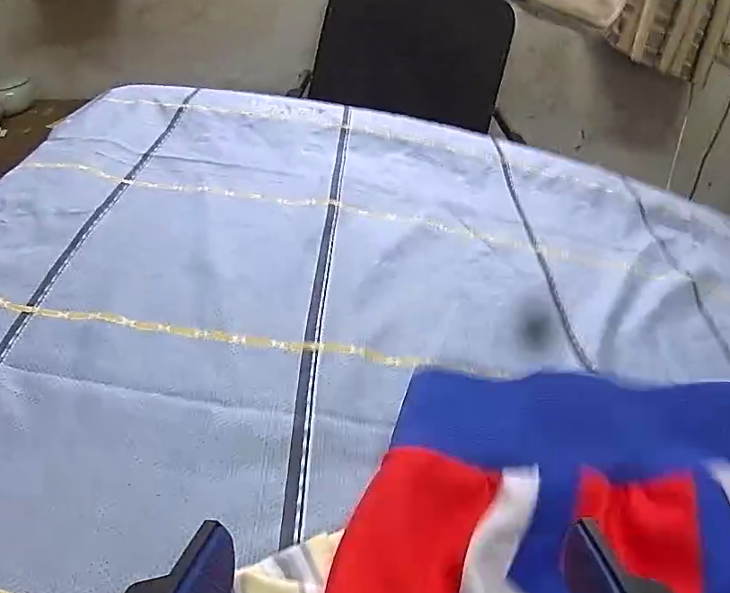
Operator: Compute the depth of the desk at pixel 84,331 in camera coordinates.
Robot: About 10.3 in.
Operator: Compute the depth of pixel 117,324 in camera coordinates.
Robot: About 10.7 in.
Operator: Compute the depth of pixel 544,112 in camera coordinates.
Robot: About 50.9 in.
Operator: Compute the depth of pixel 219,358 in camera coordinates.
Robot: About 10.5 in.
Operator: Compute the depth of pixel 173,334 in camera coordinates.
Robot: About 10.8 in.
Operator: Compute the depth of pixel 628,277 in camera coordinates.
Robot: About 16.4 in.
